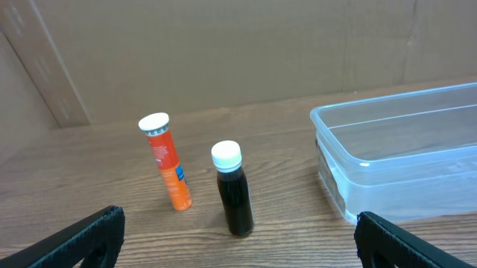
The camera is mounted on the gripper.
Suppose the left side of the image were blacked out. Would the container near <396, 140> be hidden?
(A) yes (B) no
B
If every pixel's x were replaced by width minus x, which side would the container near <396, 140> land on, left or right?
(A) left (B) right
A
